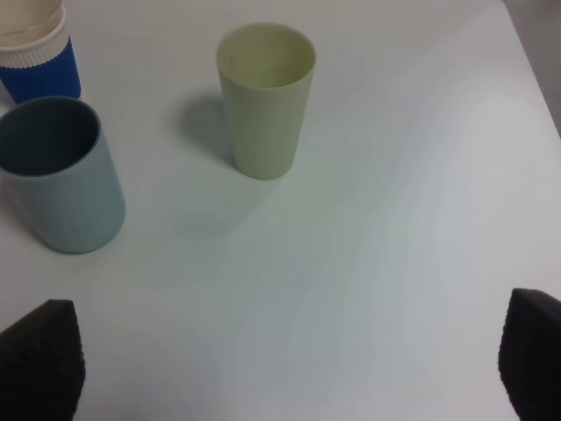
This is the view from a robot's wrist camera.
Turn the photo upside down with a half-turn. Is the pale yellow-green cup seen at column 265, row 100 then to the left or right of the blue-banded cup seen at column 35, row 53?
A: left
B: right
A
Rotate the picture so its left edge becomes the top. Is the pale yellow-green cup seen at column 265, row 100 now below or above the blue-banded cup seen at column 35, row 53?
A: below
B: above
A
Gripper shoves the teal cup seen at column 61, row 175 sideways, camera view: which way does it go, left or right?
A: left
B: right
A
